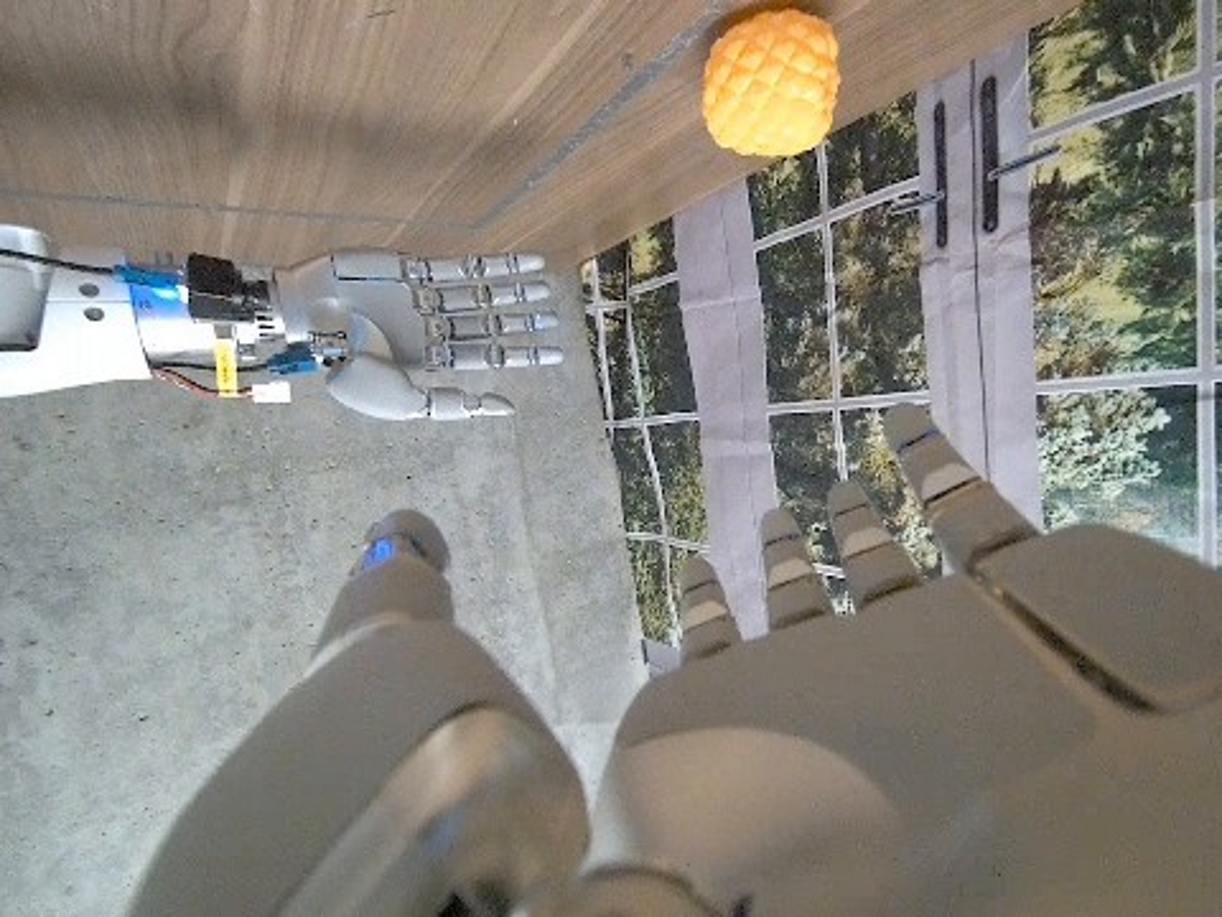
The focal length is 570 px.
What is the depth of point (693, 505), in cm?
91.0
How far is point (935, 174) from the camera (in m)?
0.551
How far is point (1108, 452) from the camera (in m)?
0.478
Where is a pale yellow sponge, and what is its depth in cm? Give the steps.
Position in the image: (770, 67)
Endpoints: (706, 82), (838, 82)
Apparent span = 838 − 706 = 132 px
Physical span ≈ 9.3 cm
Distance from the camera = focal length × physical span / apparent span = 570 × 9.3 / 132 = 40.2 cm
